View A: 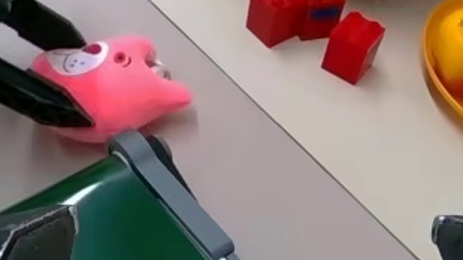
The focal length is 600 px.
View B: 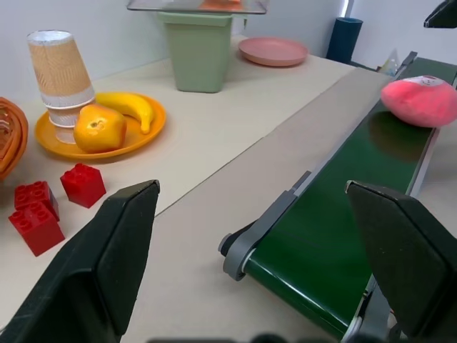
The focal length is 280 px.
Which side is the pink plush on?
right
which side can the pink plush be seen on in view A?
left
